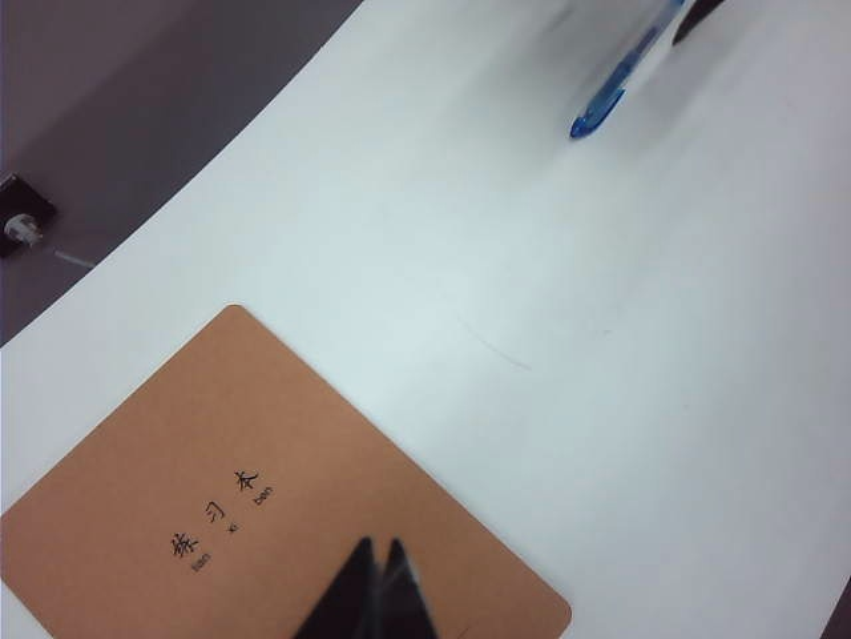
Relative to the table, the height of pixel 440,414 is 0 millimetres.
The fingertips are 234 millimetres off the table.
